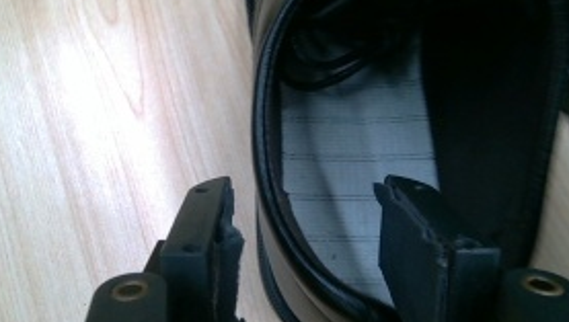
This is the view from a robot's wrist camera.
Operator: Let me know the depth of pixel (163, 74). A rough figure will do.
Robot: about 21 cm
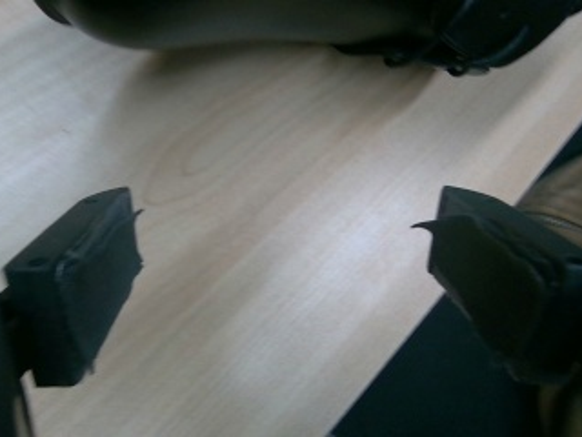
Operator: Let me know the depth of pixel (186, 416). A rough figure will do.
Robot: about 16 cm
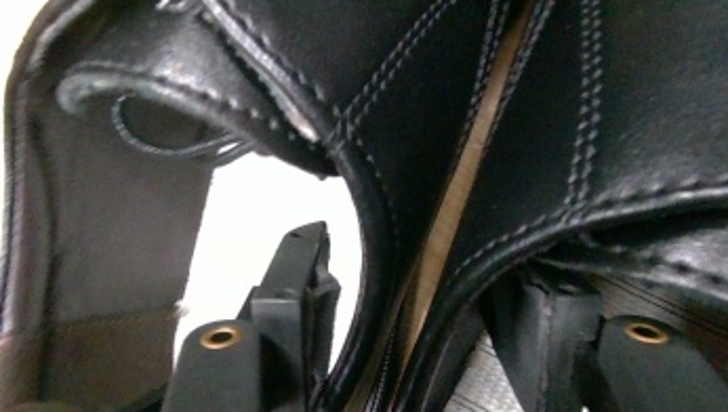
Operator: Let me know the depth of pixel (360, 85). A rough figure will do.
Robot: about 9 cm
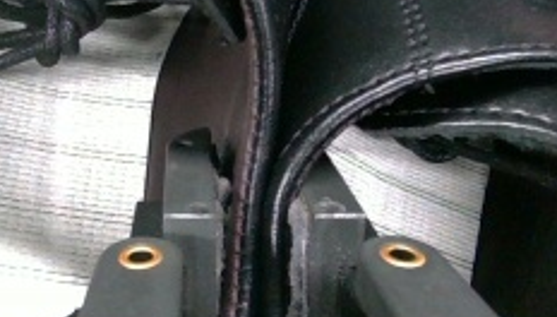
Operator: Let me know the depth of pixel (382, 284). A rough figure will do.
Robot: about 7 cm
